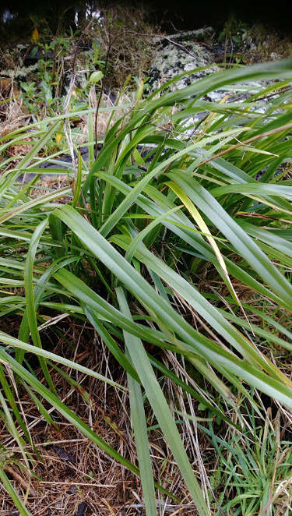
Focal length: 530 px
**Question:** How far into the scene is the lichen-covered rock at (179, 62), counting from the camera?
**Answer:** 10.1 ft

**Question:** Tell me how much more distant the point at (24, 35) is than the point at (256, 0).
**Answer:** 6.1 ft

**Question:** How far into the scene is the point at (276, 47), counting from the camera?
**Answer:** 10.9 ft

**Question:** Guess how far the point at (9, 90) is from the lens.
**Answer:** 9.5 ft

**Question:** Any idea how far the point at (256, 0) is from the lichen-covered rock at (179, 62)?
**Answer:** 6.0 ft

